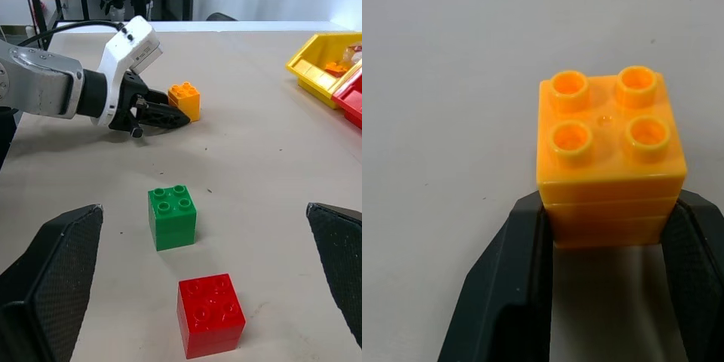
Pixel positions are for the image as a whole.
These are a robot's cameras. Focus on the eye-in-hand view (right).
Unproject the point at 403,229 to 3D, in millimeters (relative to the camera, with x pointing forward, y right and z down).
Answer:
(108, -44, 15)

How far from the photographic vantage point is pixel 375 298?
0.098 m

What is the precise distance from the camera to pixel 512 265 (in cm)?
6.5

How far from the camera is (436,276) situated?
99 millimetres

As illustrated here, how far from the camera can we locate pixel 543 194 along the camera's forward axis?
0.077 meters

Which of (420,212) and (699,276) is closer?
(699,276)

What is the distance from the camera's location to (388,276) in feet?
0.334

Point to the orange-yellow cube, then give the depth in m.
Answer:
[609,156], 0.073 m

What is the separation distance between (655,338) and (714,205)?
0.120ft

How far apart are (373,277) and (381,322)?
0.57 inches

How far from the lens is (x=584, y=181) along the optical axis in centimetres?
7.1

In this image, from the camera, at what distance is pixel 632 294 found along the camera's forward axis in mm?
86

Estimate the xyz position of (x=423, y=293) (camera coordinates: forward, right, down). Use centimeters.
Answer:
(9.7, -3.3, 3.2)

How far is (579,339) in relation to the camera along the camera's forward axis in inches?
3.26

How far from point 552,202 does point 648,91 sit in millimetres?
34

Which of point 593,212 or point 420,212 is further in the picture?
point 420,212

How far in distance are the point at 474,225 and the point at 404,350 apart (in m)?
0.037
